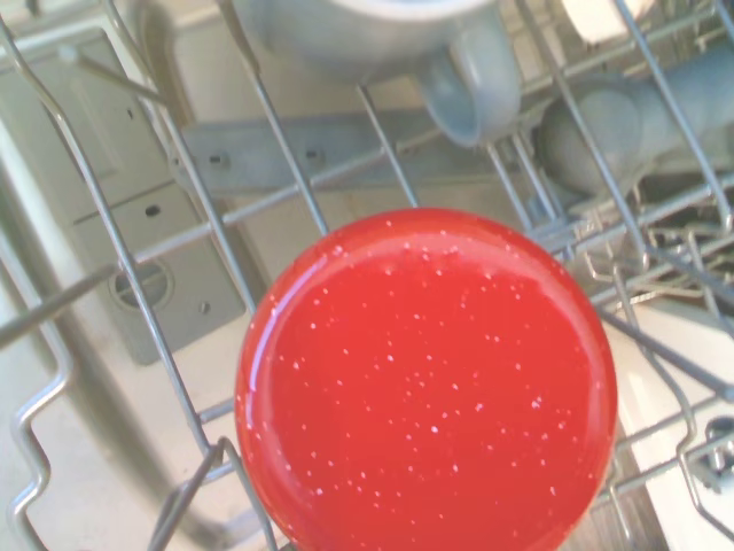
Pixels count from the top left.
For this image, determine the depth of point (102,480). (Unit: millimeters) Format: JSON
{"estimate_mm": 458}
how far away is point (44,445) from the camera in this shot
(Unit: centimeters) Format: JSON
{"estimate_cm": 44.6}
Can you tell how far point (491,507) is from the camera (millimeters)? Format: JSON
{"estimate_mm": 138}
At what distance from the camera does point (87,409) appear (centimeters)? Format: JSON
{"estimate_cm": 45.4}
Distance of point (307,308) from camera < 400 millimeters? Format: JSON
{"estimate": true}
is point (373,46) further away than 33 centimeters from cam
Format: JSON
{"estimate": false}
